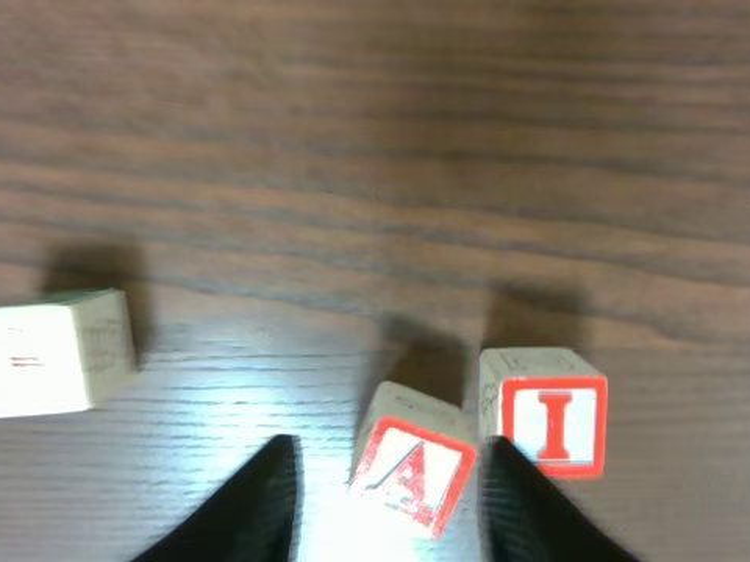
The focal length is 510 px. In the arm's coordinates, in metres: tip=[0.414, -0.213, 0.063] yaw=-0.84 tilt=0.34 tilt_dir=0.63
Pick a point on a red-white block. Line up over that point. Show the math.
Red-white block: pixel (416, 450)
Spot straight below the gripper: (375, 358)
Error right in the image ~ 0.011 m
Error up in the image ~ -0.018 m
Image right, in the arm's axes = (cos(yaw), sin(yaw)) = (cos(-0.84), sin(-0.84)) = (0.667, -0.745)
Image up, in the arm's axes = (-sin(yaw), cos(yaw)) = (0.745, 0.667)
Move = error right * image right + error up * image up = 0.011 * (0.667, -0.745) + (-0.018) * (0.745, 0.667) = (-0.006, -0.020) m
New position = tip + move = (0.414, -0.213) + (-0.006, -0.020) = (0.408, -0.233) m
Length of the move = sqrt((-0.006)**2 + (-0.020)**2) = 0.021 m
Lined up before the move (within 0.02 m)? 0.021 >= 0.02, so no
